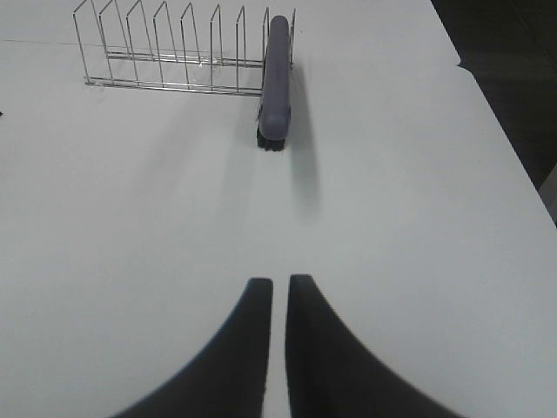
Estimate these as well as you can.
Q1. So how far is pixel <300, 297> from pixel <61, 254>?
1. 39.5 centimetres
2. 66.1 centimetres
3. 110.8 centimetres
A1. 1

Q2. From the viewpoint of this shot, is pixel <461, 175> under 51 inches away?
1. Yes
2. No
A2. 1

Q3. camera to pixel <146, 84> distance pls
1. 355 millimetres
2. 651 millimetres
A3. 2

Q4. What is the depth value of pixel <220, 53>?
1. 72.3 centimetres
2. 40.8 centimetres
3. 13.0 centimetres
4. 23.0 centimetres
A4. 1

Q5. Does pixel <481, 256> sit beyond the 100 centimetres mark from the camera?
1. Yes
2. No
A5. 2

